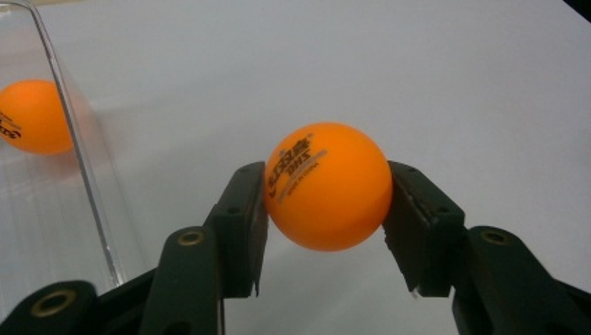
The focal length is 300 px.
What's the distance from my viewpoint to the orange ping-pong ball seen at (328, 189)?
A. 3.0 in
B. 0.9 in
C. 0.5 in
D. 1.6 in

A

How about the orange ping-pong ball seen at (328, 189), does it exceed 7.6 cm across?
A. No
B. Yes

A

